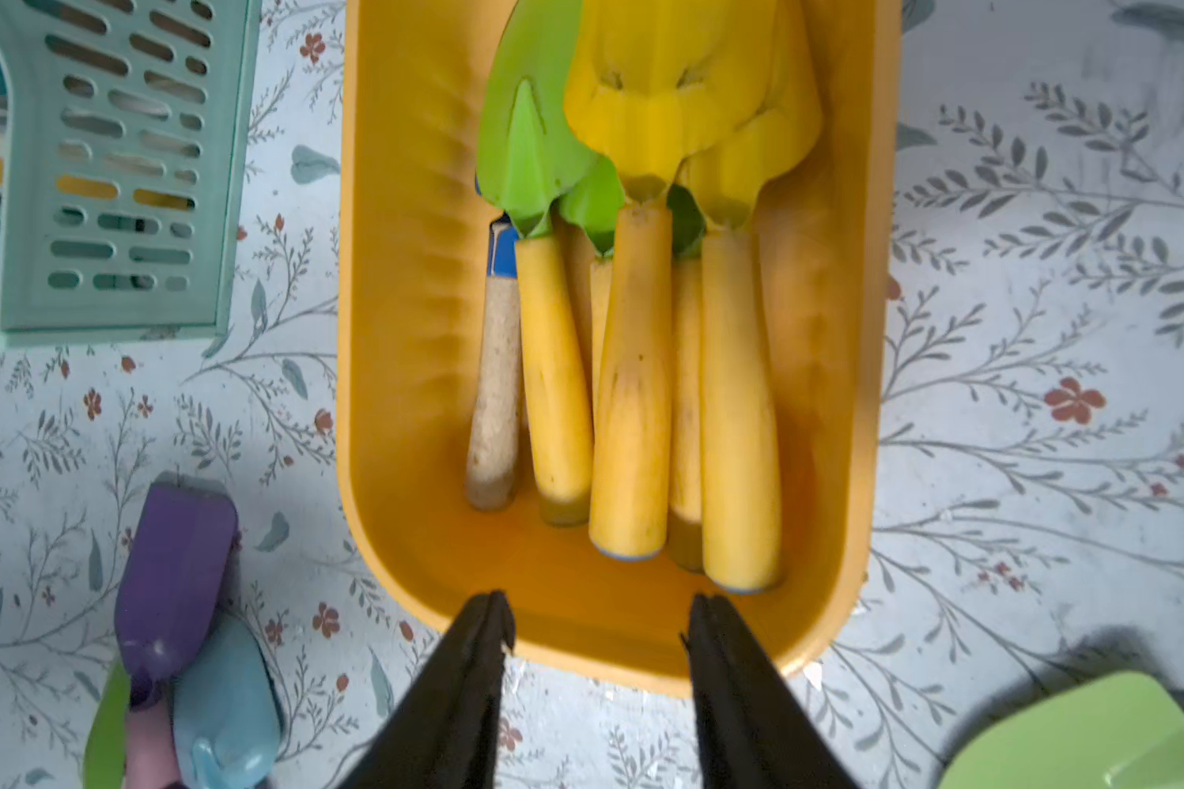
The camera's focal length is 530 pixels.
Input: Planning a pinch grasp: is the wooden handle at (739, 436) narrower than the 0.4 in finger gap?
Output: no
